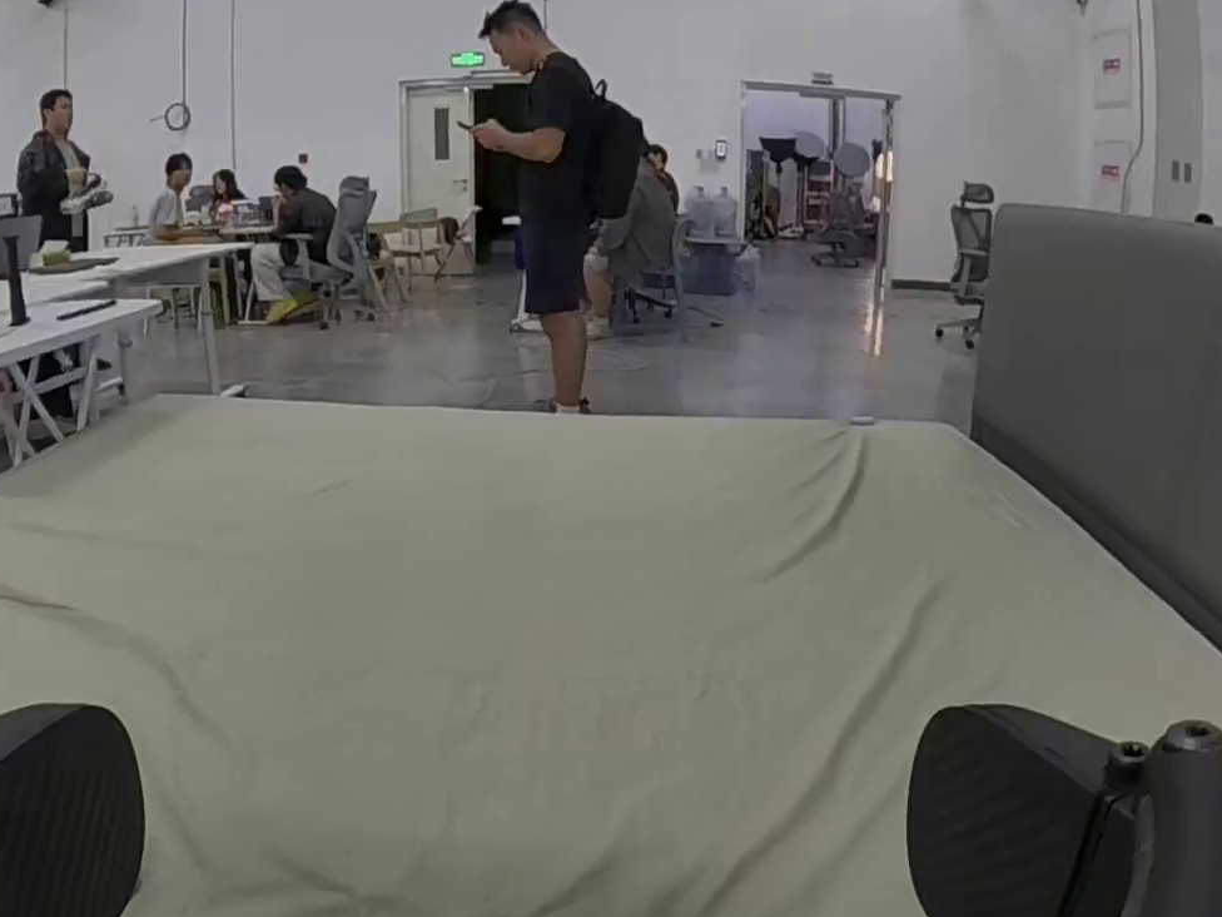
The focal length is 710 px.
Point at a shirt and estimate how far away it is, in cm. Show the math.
Position in the image: (552, 192)
Opposite edges: (553, 224), (566, 54)
Size in the image = sqrt((566 - 553)^2 + (224 - 54)^2) = 170 px
Actual size ≈ 60.8 cm
Distance = focal length * actual size / size in the image = 710 * 60.8 / 170 = 253.9 cm
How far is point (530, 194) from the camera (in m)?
2.491
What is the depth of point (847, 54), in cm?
634.7
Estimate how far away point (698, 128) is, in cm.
675.6
